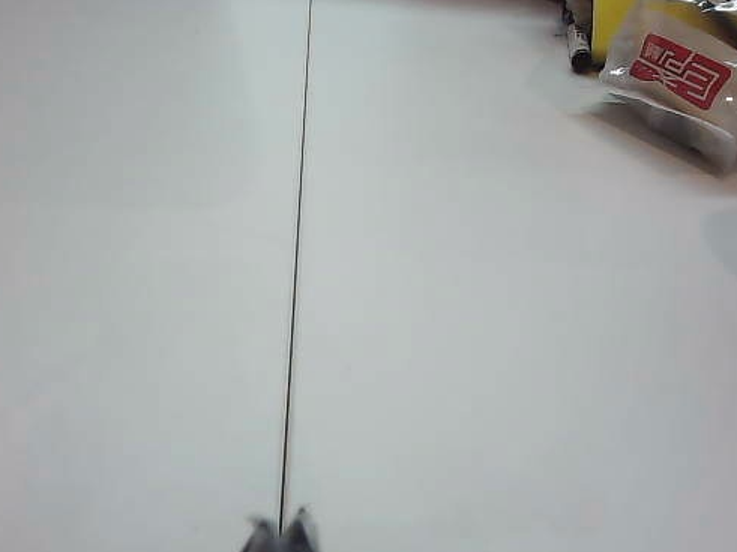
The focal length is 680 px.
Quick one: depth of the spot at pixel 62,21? Maybe 51.5 cm.
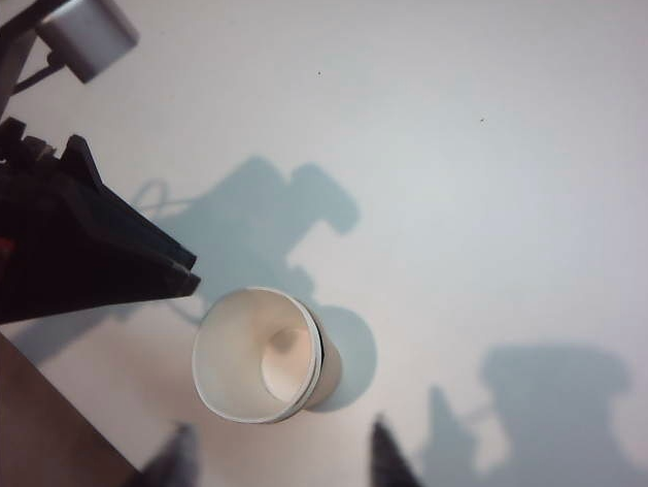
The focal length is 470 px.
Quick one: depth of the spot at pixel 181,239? Maybe 44.3 cm.
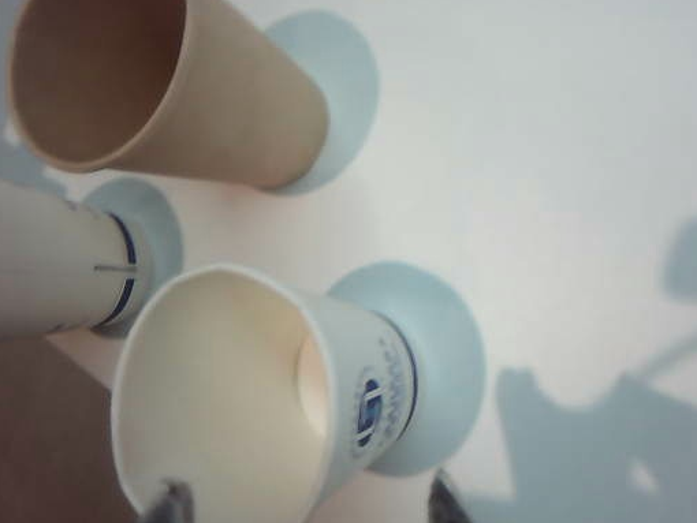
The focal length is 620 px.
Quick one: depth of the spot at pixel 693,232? Maybe 18.9 cm.
